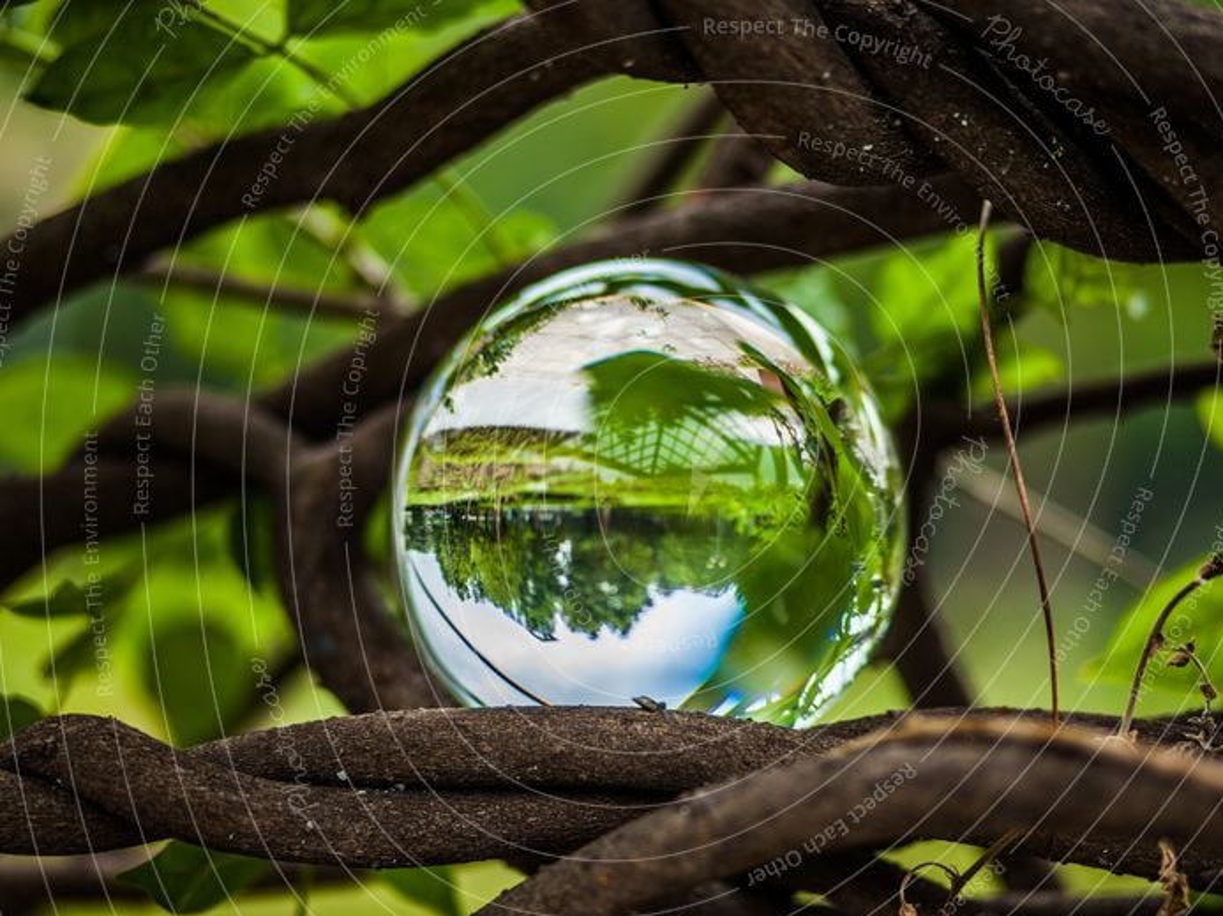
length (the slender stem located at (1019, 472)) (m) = 0.078
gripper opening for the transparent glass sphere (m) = 0.083
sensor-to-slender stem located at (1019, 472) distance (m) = 0.345
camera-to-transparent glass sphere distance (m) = 0.359
